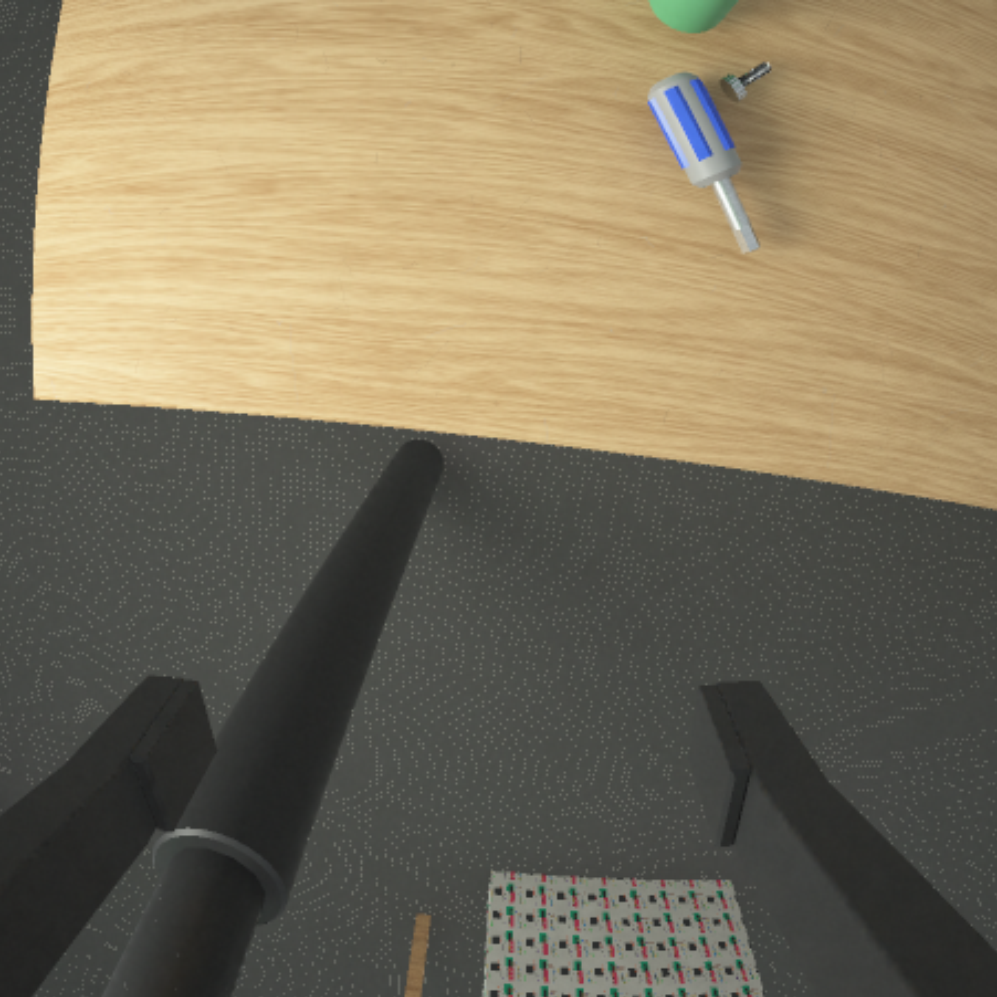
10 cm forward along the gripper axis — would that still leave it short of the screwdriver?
yes

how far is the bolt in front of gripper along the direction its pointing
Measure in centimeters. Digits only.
21.4

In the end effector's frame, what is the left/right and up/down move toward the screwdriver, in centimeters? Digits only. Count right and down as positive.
(+7.7, -10.1)

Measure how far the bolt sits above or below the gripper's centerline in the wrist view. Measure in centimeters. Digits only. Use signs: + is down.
-13.1

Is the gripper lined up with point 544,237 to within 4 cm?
no

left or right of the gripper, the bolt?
right

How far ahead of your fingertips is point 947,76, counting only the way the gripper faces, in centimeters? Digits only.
22.6

